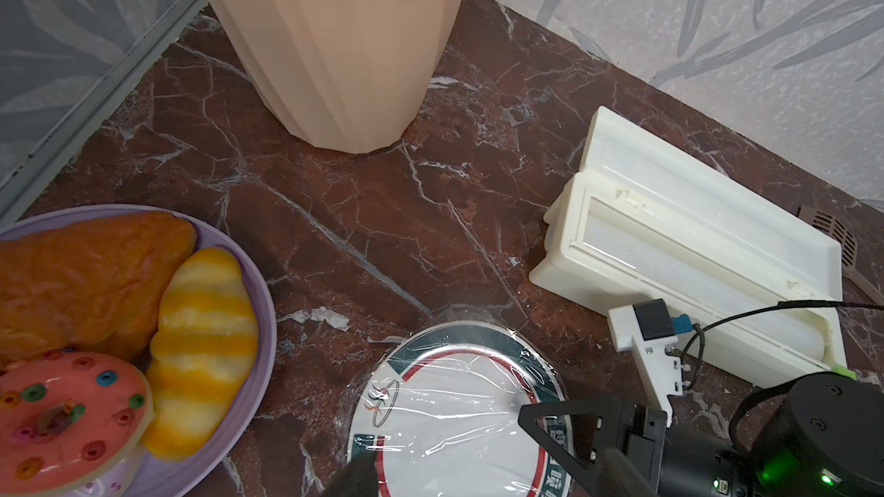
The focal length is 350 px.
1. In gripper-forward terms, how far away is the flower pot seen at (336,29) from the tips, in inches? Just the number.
7.5
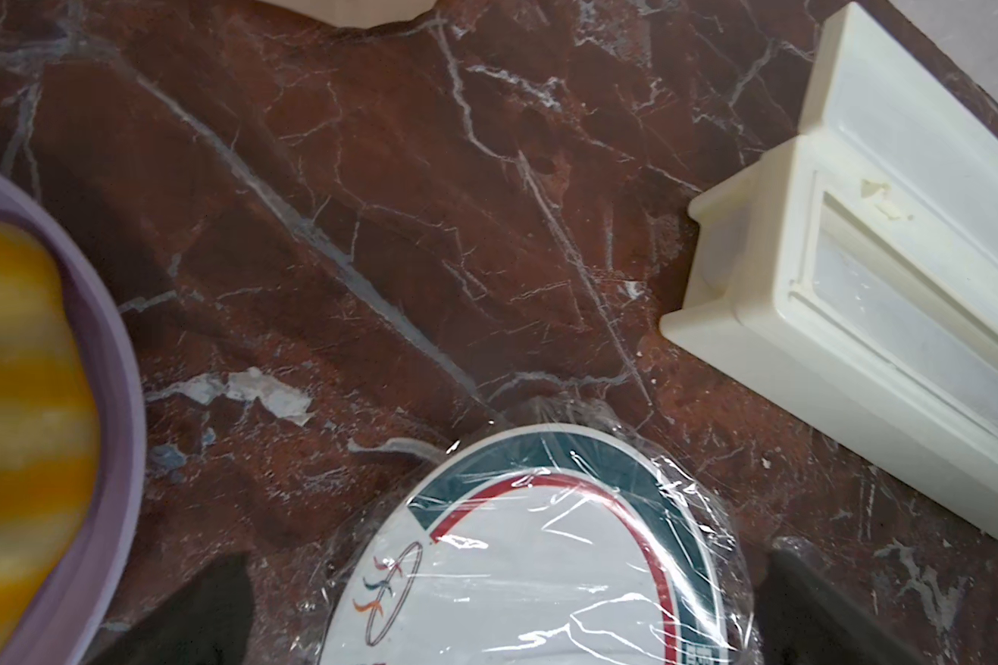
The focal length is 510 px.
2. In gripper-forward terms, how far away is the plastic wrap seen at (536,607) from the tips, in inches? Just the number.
2.9
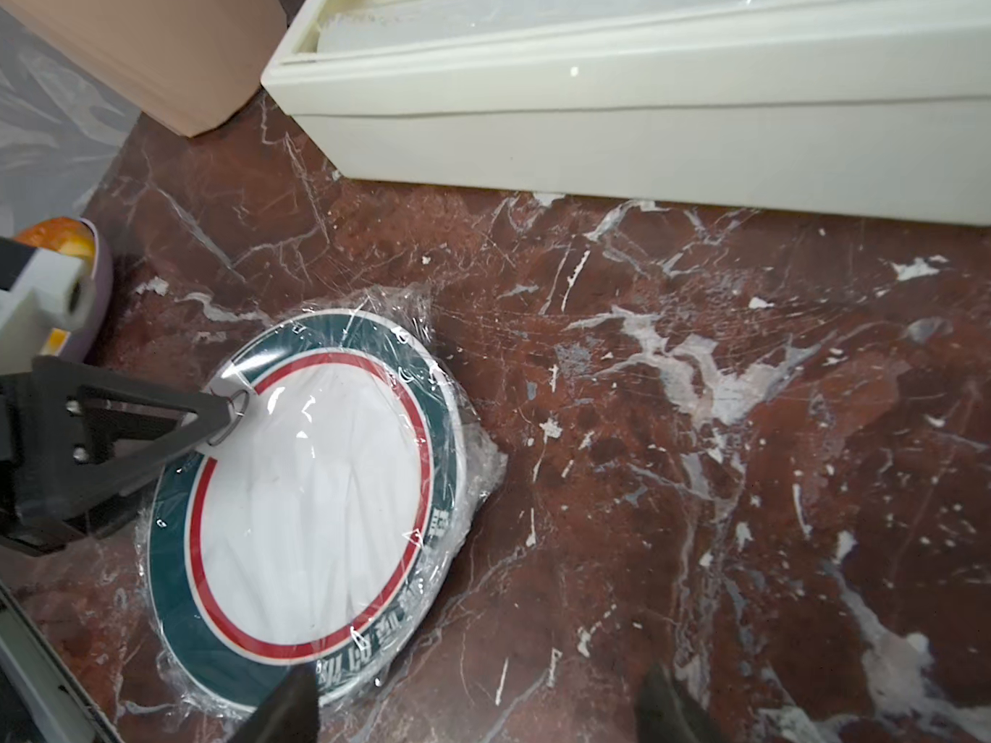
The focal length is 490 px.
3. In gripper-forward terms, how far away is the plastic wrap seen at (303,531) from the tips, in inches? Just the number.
5.1
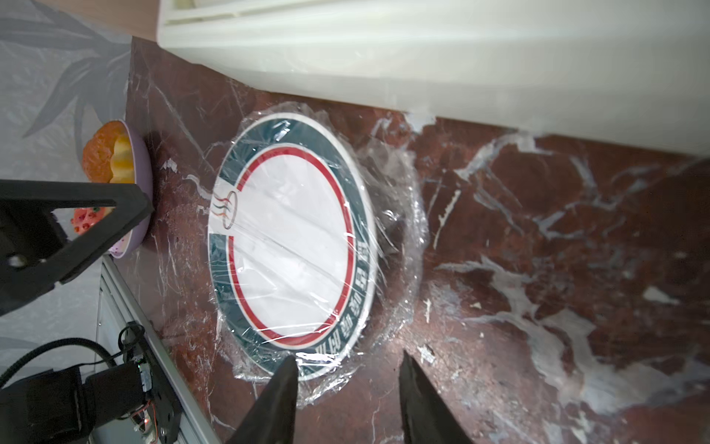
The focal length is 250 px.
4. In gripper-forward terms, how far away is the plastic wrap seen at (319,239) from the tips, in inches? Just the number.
3.7
